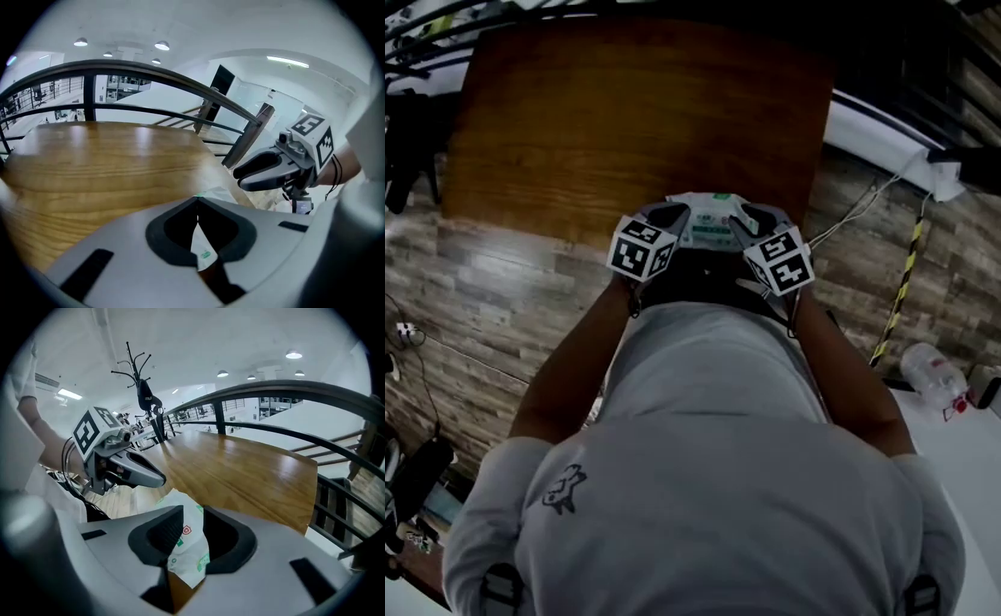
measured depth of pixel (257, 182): 12 cm.
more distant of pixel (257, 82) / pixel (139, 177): Pixel (257, 82).
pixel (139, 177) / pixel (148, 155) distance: 9 cm.
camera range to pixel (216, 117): 403 cm.
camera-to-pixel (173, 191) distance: 22 cm.
